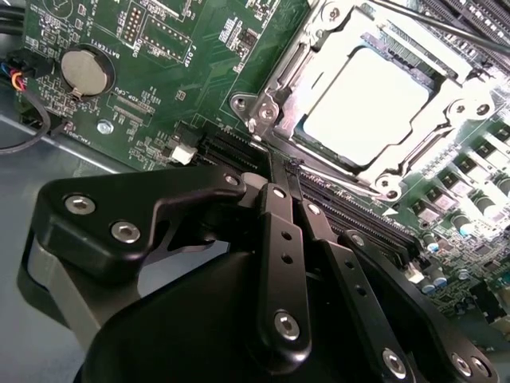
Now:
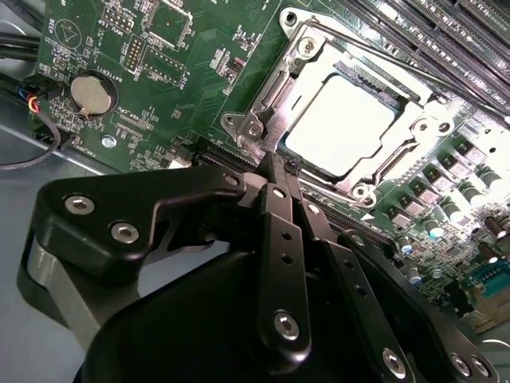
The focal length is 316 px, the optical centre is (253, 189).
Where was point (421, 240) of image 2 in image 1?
[448, 238]
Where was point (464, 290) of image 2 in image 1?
[493, 293]
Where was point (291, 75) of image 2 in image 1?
[312, 48]
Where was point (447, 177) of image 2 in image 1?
[482, 167]
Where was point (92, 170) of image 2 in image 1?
[87, 159]
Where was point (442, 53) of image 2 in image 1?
[487, 22]
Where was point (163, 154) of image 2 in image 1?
[166, 141]
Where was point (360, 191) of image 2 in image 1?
[384, 183]
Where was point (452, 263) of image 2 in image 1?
[480, 263]
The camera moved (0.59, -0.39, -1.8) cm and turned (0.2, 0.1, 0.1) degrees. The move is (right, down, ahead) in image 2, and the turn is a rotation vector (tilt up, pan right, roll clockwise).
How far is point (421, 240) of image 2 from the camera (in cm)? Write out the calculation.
Same point in image 1: (448, 238)
Lens distortion: small
Corrected for the turn = (448, 238) rotated by (-0.2, -0.1, -0.1) degrees = (447, 239)
Parallax in x = 447 - 421 = 26 px
Pixels from centre = 447 - 253 = 194 px
Depth = (focal length × move right - pixels from centre × move ahead) / parallax = (316 × 0.59 - 194 × (-1.8)) / 26 = (186.44 - (-349.2)) / 26 = 535.64 / 26 = 20.6 cm
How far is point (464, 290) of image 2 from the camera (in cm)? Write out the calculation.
Same point in image 1: (493, 293)
Lens distortion: small
Corrected for the turn = (493, 293) rotated by (-0.2, -0.1, -0.1) degrees = (493, 294)
Parallax in x = 493 - 464 = 29 px
Pixels from centre = 493 - 253 = 240 px
Depth = (focal length × move right - pixels from centre × move ahead) / parallax = (316 × 0.59 - 240 × (-1.8)) / 29 = (186.44 - (-432)) / 29 = 618.44 / 29 = 21.3 cm
